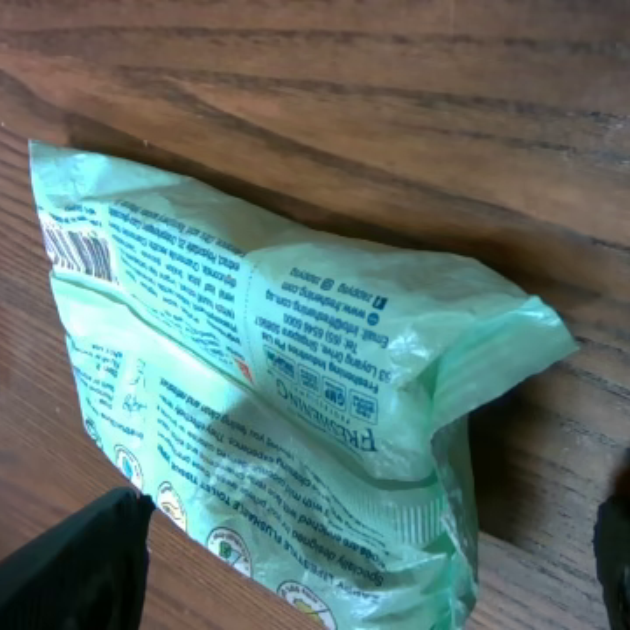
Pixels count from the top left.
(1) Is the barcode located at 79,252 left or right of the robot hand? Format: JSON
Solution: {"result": "left"}
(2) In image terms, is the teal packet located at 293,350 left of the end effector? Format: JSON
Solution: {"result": true}
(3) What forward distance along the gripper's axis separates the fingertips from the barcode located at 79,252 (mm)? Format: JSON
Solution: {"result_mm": 41}
